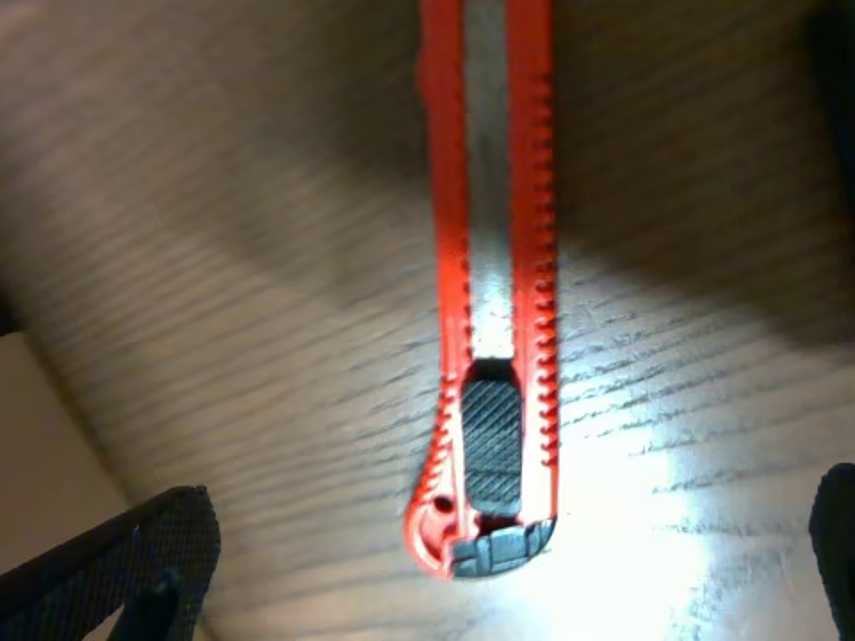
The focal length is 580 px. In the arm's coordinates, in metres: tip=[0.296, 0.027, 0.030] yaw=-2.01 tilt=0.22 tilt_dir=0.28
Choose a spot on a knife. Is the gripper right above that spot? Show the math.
Knife: at (487, 321)
Spot straight below the gripper: (516, 423)
Gap right in the image ~ -0.007 m
Gap up in the image ~ 0.023 m
Image right, in the arm's axes = (cos(yaw), sin(yaw)) = (cos(-2.01), sin(-2.01)) = (-0.425, -0.905)
Image up, in the arm's axes = (-sin(yaw), cos(yaw)) = (0.905, -0.425)
Move = gap right * image right + gap up * image up = -0.007 * (-0.425, -0.905) + 0.023 * (0.905, -0.425) = (0.024, -0.003) m
Target = tip + move = (0.296, 0.027) + (0.024, -0.003) = (0.320, 0.024) m
Length of the move = sqrt(0.024**2 + (-0.003)**2) = 0.024 m
Lined up (within 0.02 m)? 0.024 >= 0.02, so no
